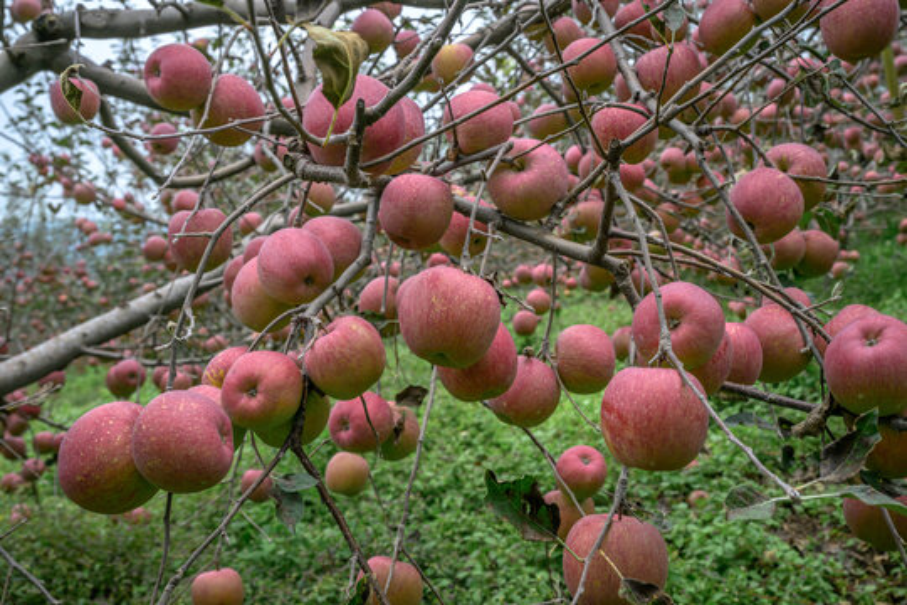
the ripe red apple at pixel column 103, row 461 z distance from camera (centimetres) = 58.6
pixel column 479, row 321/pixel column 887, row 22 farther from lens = pixel column 887, row 22
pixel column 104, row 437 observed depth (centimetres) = 59.5
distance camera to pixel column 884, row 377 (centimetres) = 58.4
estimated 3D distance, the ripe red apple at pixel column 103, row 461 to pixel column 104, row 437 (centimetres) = 1.8
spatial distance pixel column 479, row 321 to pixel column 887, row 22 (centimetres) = 47.7
